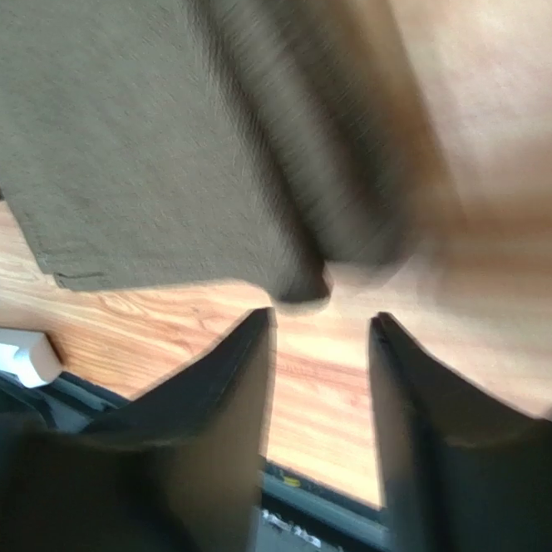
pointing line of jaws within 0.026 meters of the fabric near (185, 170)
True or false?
false
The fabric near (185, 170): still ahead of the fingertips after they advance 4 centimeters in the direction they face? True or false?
true
